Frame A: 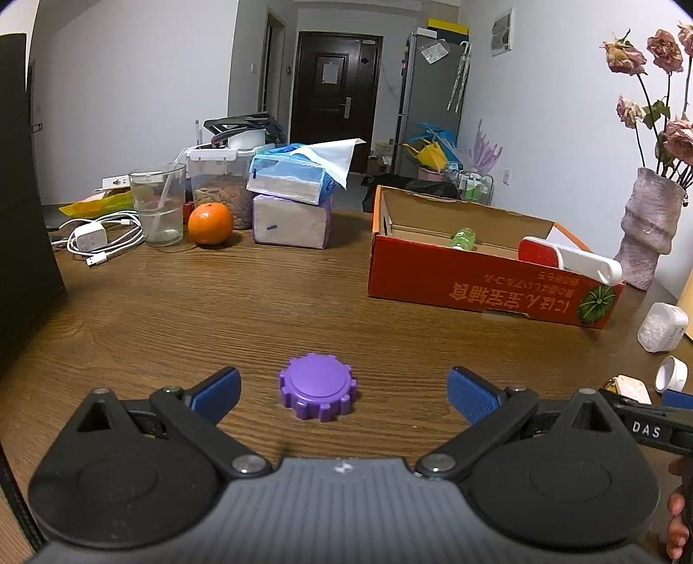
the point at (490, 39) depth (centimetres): 173
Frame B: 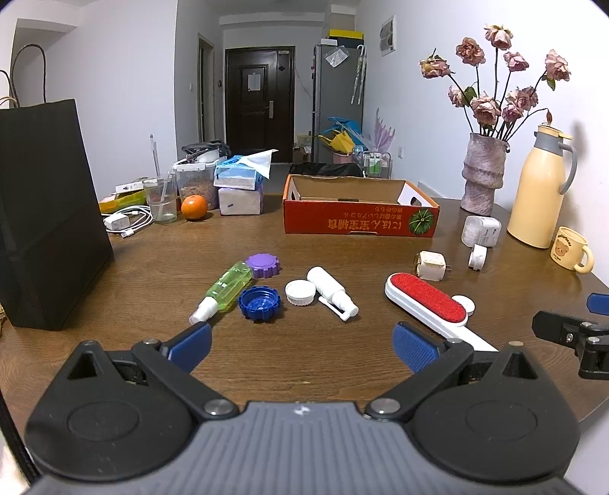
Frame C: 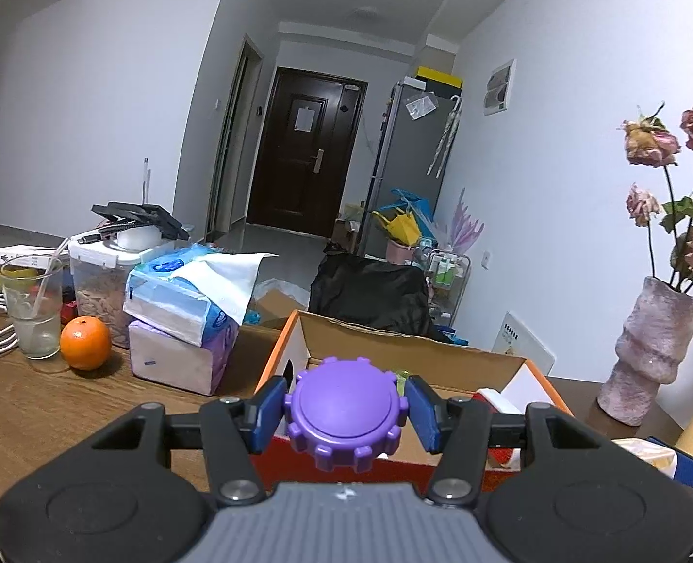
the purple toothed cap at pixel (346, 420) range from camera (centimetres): 12
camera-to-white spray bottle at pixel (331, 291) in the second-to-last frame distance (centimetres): 37
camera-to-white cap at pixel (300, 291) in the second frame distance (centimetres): 39
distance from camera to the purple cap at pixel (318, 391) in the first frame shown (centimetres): 21
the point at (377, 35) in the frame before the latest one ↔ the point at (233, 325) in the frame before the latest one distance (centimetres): 298
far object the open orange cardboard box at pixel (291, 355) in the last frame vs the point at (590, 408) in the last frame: point at (590, 408) in the last frame
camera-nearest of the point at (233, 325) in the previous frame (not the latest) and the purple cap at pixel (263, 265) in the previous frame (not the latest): point at (233, 325) in the previous frame (not the latest)
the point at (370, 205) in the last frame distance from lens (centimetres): 295
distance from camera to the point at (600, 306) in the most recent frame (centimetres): 91
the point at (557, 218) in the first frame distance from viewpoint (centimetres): 118
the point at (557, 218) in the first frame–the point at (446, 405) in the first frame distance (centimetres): 134
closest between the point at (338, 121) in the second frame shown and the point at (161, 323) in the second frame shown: point at (161, 323) in the second frame shown
